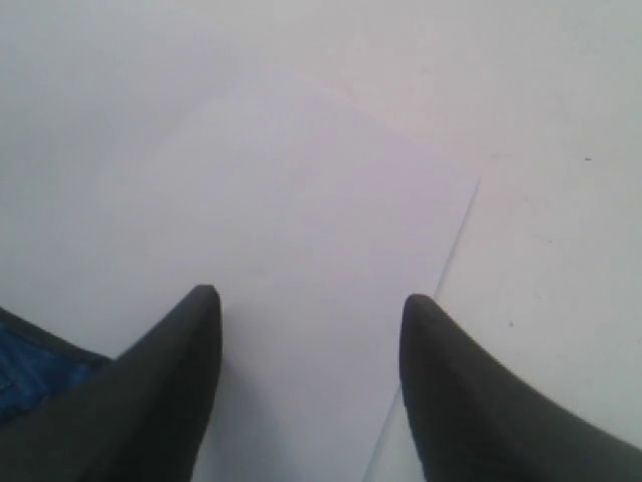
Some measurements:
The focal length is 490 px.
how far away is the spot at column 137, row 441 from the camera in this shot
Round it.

7 cm

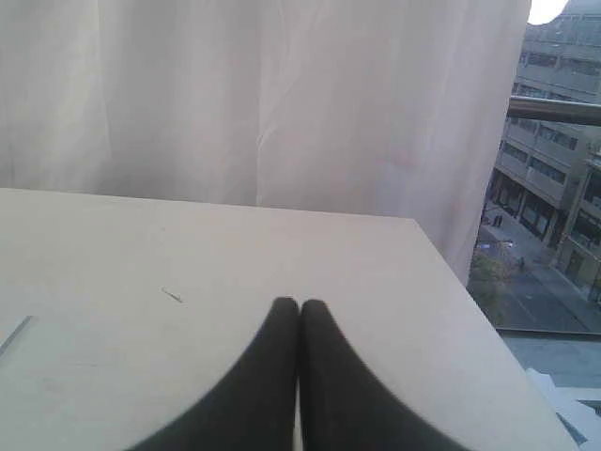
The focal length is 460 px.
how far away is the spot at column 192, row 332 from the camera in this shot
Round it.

44 cm

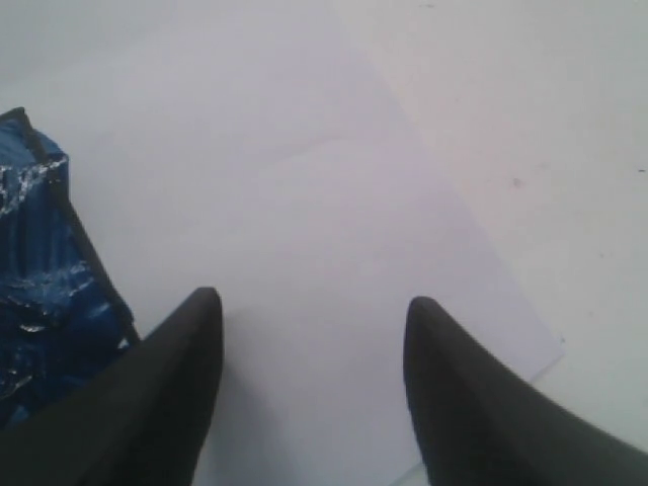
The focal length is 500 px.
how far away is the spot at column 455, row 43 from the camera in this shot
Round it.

17 cm

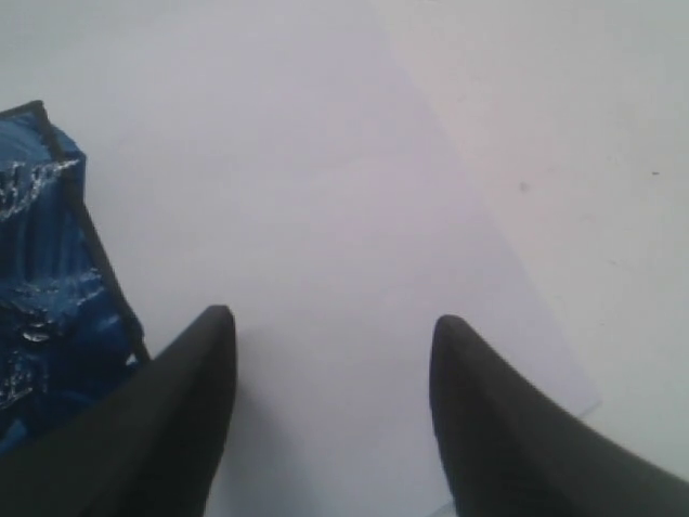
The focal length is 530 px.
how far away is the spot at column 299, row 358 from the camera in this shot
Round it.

14 cm

